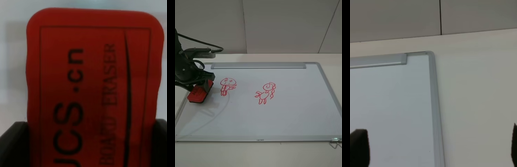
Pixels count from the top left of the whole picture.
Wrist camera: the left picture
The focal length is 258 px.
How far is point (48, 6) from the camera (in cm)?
14.8
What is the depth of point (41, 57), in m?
0.11
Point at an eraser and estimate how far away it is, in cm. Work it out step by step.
Position in the image: (93, 81)
Edges: (28, 87), (158, 88)
Size in the image = sqrt((158 - 28)^2 + (88 - 87)^2) = 130 px
Physical size ≈ 5.6 cm
Distance from the camera = focal length * physical size / size in the image = 258 * 5.6 / 130 = 11.1 cm
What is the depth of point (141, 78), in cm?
11.0
